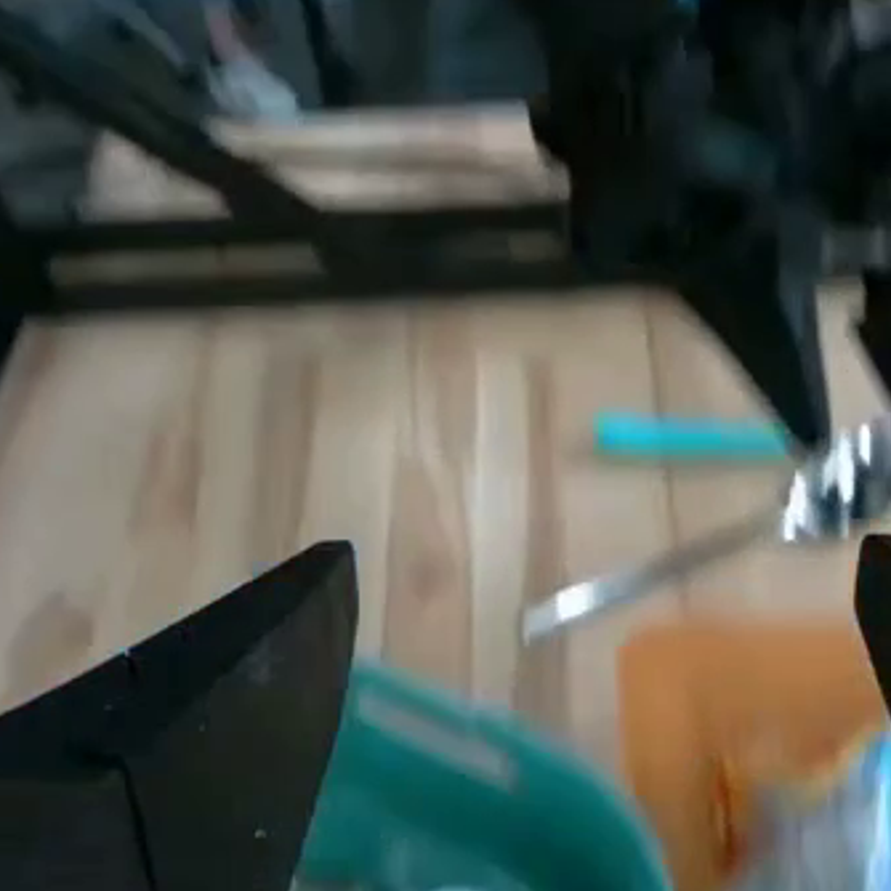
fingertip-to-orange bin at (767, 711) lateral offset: 0.08 m right
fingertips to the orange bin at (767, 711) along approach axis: 0.22 m
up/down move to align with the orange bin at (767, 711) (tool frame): 0.19 m down
